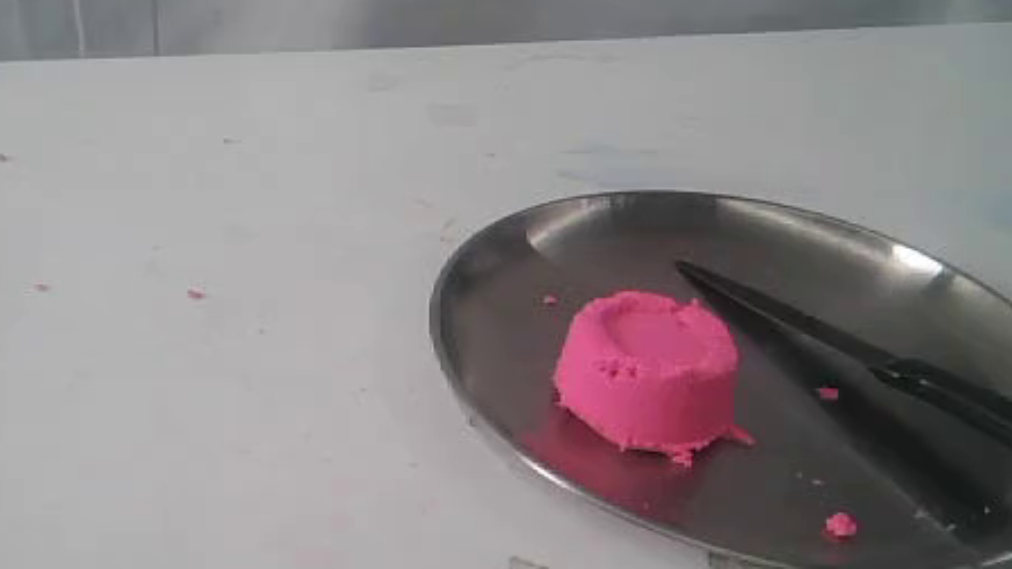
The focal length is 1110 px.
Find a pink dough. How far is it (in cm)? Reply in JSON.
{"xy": [649, 371], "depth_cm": 37.8}
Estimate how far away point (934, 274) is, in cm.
48.7
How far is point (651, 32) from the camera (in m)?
0.832
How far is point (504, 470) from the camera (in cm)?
39.2
